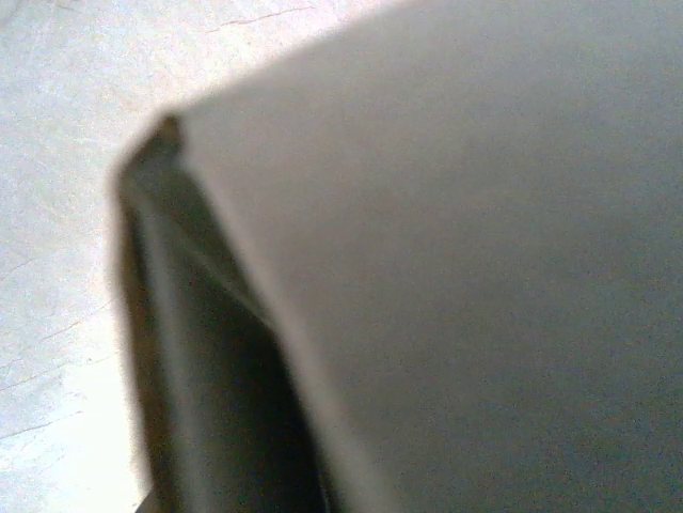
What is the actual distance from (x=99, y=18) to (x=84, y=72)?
0.079 feet

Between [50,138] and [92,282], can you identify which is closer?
[50,138]

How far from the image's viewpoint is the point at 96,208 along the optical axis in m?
0.190

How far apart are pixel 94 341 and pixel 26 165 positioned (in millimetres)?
84

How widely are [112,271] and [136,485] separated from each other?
12.1 cm

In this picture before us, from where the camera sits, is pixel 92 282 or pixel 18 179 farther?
pixel 92 282

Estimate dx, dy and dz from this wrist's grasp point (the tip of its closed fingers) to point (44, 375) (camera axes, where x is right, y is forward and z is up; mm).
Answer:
(-133, 95, -18)

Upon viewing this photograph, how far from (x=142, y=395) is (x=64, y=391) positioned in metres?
0.037

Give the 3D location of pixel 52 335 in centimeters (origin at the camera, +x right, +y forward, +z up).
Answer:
(-12.8, 18.7, -3.5)

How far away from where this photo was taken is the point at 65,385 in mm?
194

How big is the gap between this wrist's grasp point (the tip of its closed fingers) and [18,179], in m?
0.165

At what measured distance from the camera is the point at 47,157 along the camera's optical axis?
174 millimetres

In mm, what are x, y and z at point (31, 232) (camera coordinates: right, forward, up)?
(-129, 175, 11)

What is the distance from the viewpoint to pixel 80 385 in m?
0.199

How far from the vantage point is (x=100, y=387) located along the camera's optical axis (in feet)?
0.674

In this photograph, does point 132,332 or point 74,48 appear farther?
point 132,332

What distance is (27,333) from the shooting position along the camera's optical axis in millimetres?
181

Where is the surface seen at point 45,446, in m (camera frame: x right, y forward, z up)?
(-0.135, 0.193, -0.088)

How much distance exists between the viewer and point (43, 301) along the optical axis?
0.183m

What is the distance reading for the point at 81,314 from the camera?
194 millimetres

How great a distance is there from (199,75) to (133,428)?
0.186 meters

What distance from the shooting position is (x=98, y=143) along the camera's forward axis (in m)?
0.186

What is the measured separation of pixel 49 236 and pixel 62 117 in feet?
0.168
